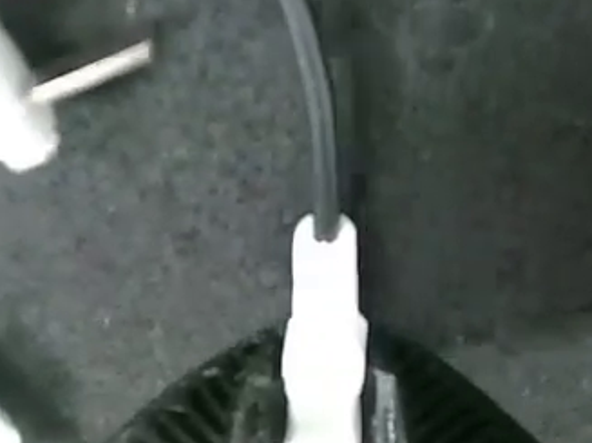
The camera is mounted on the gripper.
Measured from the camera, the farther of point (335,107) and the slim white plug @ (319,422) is the slim white plug @ (319,422).
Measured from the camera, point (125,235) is 0.116 m away.
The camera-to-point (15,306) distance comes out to 0.130 m.
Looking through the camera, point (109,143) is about 0.105 m away.
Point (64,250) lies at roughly 0.120 m from the camera.
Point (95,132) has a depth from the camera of 0.104 m.
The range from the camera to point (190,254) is 0.118 m.
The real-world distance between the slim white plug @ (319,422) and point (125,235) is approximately 0.038 m.
